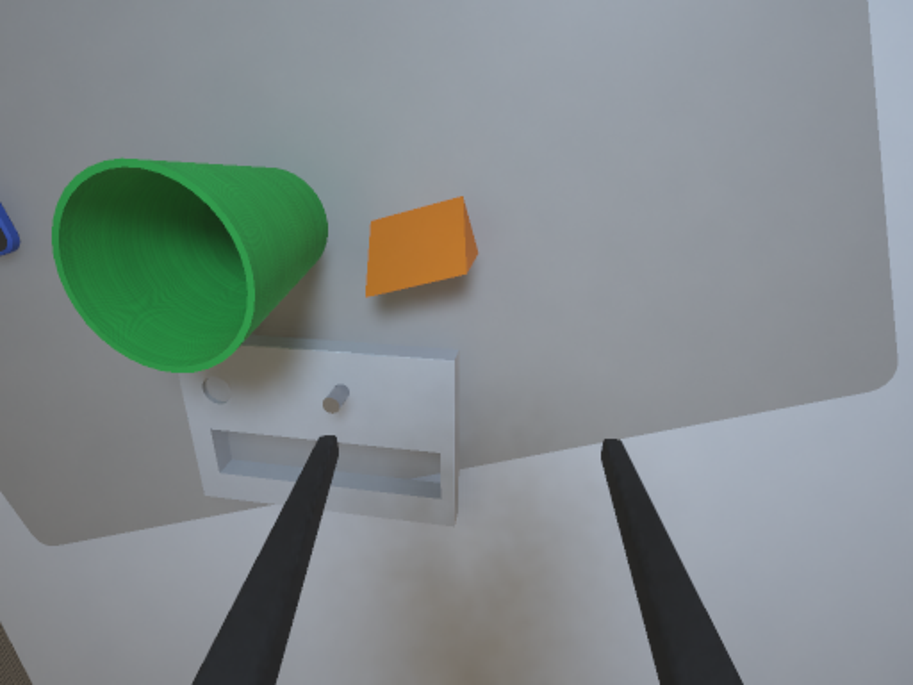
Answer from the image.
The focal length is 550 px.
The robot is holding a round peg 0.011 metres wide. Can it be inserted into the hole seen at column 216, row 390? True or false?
true

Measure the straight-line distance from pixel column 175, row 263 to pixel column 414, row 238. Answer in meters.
0.118 metres

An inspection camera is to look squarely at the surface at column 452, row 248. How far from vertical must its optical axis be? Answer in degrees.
53 degrees

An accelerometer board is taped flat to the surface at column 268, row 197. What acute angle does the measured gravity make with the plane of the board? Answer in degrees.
7 degrees

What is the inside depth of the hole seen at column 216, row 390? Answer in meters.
0.004 metres

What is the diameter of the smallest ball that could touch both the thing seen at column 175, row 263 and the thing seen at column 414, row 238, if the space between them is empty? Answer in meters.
0.024 metres

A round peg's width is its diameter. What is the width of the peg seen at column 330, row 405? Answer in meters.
0.010 metres

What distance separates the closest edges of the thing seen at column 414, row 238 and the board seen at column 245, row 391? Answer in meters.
0.042 metres

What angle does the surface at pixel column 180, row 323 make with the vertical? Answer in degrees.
7 degrees

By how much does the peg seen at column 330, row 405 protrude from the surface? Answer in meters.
0.017 metres

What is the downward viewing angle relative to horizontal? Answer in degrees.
65 degrees

